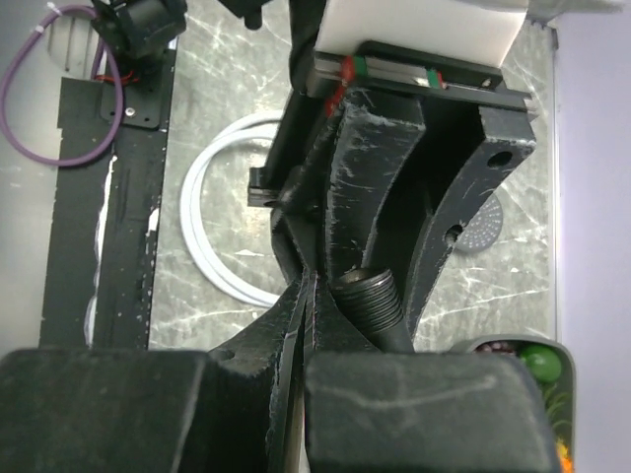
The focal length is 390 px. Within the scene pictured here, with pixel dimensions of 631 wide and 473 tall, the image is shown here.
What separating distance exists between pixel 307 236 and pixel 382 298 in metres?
0.044

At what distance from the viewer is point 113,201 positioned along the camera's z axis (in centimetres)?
48.6

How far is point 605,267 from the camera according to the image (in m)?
0.683

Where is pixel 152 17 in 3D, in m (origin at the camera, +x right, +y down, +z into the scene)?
(-0.175, -0.223, 0.394)

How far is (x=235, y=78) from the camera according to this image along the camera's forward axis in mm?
557

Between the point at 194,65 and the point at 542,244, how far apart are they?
692 mm

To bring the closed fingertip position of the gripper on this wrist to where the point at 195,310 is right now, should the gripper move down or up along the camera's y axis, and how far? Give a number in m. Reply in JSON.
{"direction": "down", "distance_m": 0.083}

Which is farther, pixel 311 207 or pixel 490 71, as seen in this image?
pixel 311 207

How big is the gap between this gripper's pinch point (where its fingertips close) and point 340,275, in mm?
17

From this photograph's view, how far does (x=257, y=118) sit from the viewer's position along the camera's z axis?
0.562m

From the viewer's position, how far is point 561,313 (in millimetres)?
749

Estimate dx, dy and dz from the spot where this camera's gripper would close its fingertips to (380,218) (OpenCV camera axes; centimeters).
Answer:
(2.7, -2.5, -0.4)

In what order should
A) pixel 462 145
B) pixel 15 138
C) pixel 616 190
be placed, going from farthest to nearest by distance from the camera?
pixel 616 190 > pixel 15 138 > pixel 462 145

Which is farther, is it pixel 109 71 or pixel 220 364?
pixel 109 71

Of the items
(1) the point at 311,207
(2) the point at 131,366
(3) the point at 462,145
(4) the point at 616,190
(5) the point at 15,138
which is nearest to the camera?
(2) the point at 131,366

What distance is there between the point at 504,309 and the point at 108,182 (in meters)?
0.670

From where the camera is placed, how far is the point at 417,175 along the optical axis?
0.135 meters

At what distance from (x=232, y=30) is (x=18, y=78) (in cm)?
27.7

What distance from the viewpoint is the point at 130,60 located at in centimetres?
47.1

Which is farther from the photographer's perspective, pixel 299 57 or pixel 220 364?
pixel 299 57

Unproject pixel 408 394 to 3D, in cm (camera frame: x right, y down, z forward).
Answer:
(0.7, 1.3, 3.1)

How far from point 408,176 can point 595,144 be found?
0.777 meters

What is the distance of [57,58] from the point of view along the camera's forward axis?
1.556ft

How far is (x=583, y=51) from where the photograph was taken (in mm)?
765

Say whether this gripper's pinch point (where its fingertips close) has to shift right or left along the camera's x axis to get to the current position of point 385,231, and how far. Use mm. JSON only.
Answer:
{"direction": "right", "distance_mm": 29}

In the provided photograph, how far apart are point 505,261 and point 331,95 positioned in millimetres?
691

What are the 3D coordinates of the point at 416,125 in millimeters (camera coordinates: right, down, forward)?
(25, -29, 104)
